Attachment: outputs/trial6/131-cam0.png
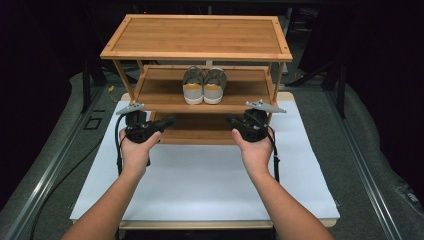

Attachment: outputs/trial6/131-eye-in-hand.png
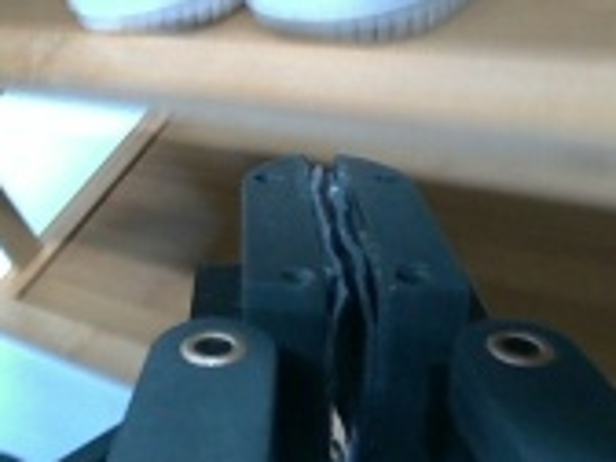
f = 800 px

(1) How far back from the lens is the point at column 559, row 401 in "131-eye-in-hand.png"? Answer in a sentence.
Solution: The camera sees the point at column 559, row 401 in "131-eye-in-hand.png" at a depth of 0.067 m.
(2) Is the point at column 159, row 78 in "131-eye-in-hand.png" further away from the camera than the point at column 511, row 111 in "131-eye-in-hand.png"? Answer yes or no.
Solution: Yes
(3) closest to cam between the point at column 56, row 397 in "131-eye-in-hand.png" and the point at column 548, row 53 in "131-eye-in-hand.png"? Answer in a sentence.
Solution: Of the point at column 56, row 397 in "131-eye-in-hand.png" and the point at column 548, row 53 in "131-eye-in-hand.png", the camera is closer to the point at column 548, row 53 in "131-eye-in-hand.png".
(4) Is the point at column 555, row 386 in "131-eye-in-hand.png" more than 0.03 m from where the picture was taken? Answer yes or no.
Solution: Yes
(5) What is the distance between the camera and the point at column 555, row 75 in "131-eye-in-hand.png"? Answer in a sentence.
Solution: The scene depth at the point at column 555, row 75 in "131-eye-in-hand.png" is 0.149 m.
